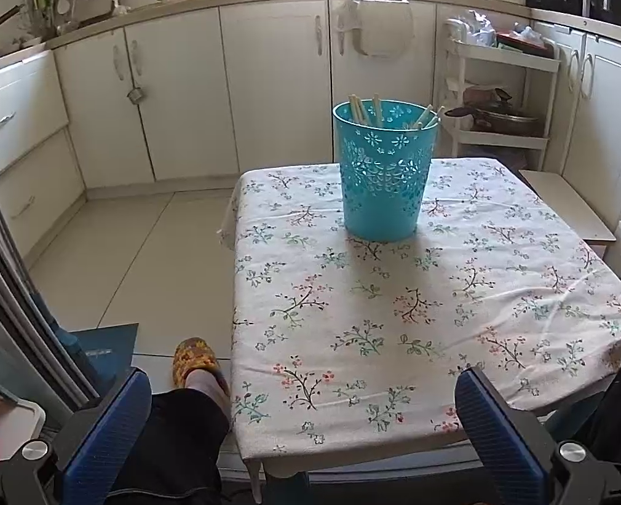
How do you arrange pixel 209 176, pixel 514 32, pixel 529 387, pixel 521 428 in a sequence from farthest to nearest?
1. pixel 209 176
2. pixel 514 32
3. pixel 529 387
4. pixel 521 428

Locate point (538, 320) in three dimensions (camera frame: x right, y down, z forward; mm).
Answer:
(251, 72, 356)

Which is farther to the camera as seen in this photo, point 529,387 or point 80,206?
point 80,206

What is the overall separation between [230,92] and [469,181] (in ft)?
3.210

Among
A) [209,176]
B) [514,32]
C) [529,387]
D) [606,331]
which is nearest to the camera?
[529,387]

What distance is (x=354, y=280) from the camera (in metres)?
0.432

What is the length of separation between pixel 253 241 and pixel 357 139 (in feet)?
0.620

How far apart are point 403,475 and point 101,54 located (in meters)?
1.617

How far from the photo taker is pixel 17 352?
407mm

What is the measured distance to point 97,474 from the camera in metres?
0.068

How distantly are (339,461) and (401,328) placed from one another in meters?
0.149

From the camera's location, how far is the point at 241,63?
120.7 cm

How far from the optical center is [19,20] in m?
1.243

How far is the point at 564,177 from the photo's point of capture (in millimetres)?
1020

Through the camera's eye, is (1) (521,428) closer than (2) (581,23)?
Yes

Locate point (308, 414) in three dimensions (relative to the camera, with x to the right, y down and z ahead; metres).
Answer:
(-0.001, 0.132, 0.290)

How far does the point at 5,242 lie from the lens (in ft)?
1.697

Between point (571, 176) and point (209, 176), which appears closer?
point (571, 176)

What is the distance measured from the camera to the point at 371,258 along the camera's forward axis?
465 mm

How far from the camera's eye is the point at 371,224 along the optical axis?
1.562 ft

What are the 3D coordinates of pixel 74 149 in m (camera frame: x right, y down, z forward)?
(-1.026, -0.458, 1.379)

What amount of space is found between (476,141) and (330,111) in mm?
530

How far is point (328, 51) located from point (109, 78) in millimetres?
833
